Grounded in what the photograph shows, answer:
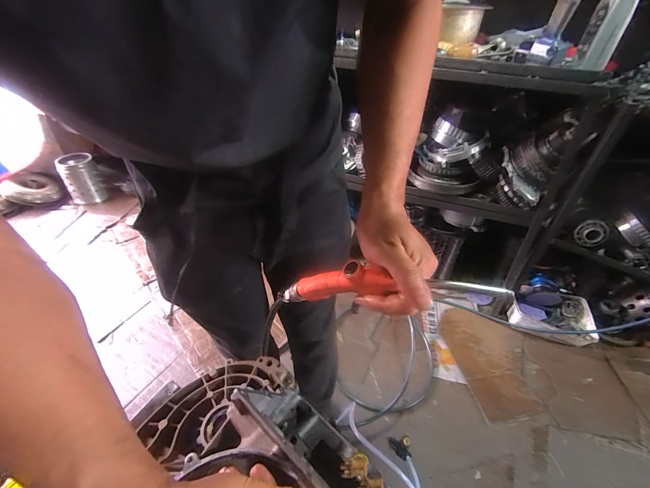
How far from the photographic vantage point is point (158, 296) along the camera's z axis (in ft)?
4.187

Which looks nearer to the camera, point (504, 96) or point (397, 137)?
point (397, 137)

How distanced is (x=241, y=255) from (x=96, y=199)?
68.75 inches

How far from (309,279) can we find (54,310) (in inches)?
8.90

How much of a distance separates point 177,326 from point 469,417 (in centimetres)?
106.9

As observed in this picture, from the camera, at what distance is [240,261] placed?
51.2cm

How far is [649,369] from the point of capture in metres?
1.220

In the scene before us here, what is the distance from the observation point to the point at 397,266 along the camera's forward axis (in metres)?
0.270

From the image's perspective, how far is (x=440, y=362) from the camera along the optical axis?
3.719ft

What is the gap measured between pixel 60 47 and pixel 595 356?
1695 millimetres

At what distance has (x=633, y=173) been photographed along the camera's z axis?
40.45 inches

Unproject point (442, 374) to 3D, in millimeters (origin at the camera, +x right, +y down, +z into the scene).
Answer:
(420, 467, 1104)

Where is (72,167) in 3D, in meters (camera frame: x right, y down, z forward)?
(-1.380, -0.416, 1.689)

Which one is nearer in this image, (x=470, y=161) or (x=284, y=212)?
(x=284, y=212)

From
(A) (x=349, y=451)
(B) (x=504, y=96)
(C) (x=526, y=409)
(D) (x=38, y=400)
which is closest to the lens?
(D) (x=38, y=400)

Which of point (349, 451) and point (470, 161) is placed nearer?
point (349, 451)

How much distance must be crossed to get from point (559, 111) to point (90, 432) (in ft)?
5.288

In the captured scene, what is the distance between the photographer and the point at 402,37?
1.013ft

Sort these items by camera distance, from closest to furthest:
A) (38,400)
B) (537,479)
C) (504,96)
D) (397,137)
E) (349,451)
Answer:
(38,400)
(397,137)
(349,451)
(537,479)
(504,96)

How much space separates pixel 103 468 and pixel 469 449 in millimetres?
1061

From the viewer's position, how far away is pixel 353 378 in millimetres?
1077

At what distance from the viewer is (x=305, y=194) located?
0.473 meters

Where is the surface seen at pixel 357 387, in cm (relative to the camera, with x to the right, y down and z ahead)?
(11.0, 48.7, 105.2)
